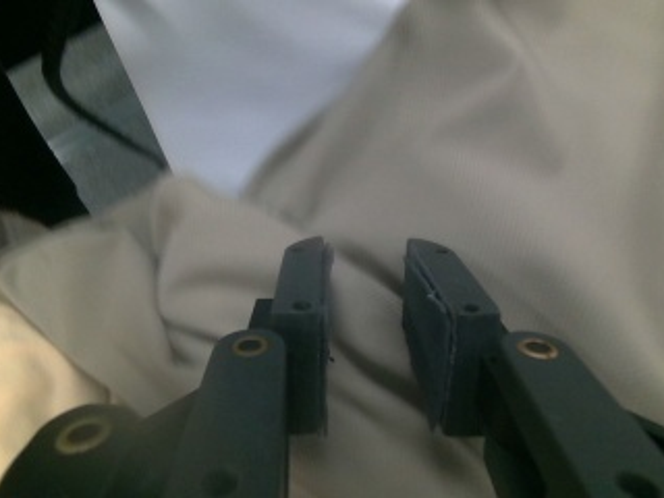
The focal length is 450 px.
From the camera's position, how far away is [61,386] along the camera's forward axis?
0.190 meters

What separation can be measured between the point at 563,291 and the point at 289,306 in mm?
69

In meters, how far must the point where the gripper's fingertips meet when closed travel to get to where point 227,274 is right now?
0.038

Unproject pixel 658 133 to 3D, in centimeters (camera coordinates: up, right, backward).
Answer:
(3.3, 9.5, -13.1)

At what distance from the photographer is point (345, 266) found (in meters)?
0.115

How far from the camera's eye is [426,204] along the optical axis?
0.410 feet

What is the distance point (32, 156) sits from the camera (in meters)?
0.359

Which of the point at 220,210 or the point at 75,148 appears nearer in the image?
the point at 220,210

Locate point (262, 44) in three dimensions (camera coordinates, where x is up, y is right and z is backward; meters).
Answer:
(0.076, -0.026, -0.167)

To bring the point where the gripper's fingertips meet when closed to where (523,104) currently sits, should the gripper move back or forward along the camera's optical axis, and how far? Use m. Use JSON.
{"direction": "forward", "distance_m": 0.026}

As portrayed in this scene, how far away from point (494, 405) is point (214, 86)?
0.483 feet

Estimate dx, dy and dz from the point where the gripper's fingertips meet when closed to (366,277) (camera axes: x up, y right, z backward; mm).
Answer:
(1, 2, -2)

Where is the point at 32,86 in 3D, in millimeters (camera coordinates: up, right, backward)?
(500, -921, -1356)

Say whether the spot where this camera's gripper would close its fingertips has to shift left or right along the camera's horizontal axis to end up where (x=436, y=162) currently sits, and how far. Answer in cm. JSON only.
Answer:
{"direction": "right", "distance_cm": 2.3}

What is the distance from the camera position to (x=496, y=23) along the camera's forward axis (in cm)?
15.4

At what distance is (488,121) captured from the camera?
137 mm

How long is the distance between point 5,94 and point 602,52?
1.232 feet

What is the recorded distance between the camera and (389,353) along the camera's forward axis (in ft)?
0.337

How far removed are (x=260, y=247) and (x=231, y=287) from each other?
13 mm

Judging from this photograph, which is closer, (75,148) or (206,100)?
(206,100)

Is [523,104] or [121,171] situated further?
[121,171]

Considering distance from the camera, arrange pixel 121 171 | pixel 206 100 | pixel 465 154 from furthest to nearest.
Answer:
1. pixel 121 171
2. pixel 206 100
3. pixel 465 154

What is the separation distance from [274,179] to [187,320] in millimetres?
56

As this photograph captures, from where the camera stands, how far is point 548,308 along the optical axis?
108 millimetres

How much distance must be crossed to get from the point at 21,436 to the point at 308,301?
6.41 inches

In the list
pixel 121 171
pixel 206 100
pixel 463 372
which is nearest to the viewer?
pixel 463 372

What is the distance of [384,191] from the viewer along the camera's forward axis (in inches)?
5.13
